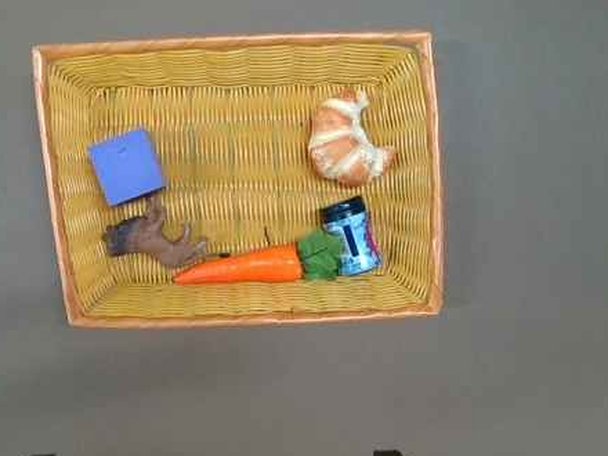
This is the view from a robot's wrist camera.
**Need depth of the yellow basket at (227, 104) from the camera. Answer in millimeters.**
583 mm.

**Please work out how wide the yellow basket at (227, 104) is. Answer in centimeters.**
39.1 cm.

